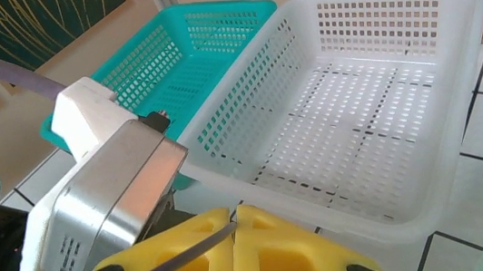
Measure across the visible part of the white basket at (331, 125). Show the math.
True size ~ 26.3 cm
Edges: (227, 73), (464, 123)
Size in pixels = sqrt((464 - 227)**2 + (123 - 73)**2) = 242 px
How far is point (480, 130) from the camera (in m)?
0.40
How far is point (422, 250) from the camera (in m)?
0.33
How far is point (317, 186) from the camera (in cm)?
41.4
